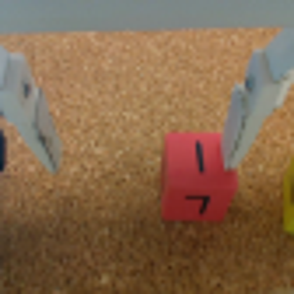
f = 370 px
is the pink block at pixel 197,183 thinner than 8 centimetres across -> yes
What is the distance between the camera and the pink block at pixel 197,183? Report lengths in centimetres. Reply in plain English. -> From the lens, the pink block at pixel 197,183 is about 16.9 centimetres away.
